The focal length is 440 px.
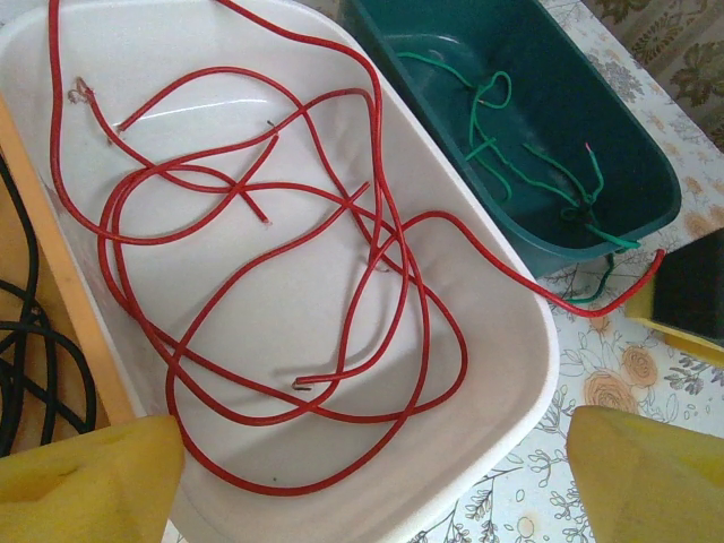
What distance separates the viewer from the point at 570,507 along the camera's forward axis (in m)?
0.221

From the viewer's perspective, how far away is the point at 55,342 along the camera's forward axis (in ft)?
0.577

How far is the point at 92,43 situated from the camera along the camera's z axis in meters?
0.195

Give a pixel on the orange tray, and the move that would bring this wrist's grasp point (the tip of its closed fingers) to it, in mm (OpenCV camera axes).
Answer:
(69, 283), offset (-89, -31, 34)

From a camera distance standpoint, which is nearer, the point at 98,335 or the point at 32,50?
the point at 98,335

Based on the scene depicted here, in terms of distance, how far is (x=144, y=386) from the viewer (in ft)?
0.573

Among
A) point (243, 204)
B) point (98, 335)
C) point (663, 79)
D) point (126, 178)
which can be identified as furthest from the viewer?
point (663, 79)

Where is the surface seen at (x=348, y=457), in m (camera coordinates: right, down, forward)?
(-0.008, 0.082, 0.195)

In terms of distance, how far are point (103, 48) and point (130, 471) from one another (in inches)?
7.90

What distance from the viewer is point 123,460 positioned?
7.5 cm

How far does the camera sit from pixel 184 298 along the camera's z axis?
0.666 feet

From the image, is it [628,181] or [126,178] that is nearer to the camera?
[126,178]

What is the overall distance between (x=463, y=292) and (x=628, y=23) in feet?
1.715

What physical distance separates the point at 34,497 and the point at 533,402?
0.154m

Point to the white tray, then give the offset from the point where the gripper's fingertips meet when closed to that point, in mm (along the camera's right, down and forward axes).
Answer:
[238, 93], offset (-77, -139, 163)

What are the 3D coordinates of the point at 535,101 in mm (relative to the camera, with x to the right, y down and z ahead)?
(131, -132, 339)

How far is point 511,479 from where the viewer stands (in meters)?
0.218

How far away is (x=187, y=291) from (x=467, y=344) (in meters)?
0.141

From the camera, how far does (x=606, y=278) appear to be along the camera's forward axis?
1.007 ft

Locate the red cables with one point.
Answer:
[373, 226]
